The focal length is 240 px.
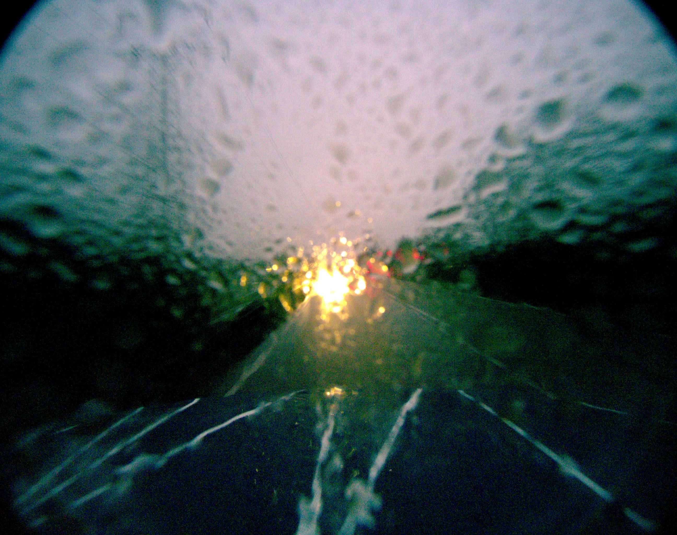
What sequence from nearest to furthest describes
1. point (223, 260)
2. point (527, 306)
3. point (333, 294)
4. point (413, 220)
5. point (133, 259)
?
point (333, 294)
point (133, 259)
point (527, 306)
point (223, 260)
point (413, 220)

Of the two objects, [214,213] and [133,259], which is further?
[214,213]

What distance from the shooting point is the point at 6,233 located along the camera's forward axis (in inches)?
174

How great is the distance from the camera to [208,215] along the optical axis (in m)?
9.93

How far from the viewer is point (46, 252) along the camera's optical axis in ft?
15.8

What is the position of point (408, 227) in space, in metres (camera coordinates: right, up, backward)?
(6.50, 4.04, -22.52)

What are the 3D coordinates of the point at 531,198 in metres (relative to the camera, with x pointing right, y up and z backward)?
(15.56, 5.82, -19.34)

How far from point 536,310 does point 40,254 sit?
13.2 metres

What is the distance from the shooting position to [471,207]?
1203 inches

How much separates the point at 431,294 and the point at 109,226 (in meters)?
13.2

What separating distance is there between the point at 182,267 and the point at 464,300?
11.5 meters

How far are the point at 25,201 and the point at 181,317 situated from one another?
14.9 feet

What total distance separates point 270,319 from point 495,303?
8.71 meters

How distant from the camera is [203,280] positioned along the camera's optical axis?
9.28 m

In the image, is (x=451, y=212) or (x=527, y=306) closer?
(x=527, y=306)

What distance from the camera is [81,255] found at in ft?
17.3

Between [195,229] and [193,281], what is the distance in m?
2.09

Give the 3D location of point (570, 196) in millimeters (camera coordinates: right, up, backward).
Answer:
(18636, 5995, -19233)

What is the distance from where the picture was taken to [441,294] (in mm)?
13076

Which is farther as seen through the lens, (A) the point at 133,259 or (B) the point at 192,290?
(B) the point at 192,290

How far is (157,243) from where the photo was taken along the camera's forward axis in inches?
280

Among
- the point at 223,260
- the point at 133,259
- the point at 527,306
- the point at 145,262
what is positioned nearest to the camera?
the point at 133,259

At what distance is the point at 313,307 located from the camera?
34.4 ft
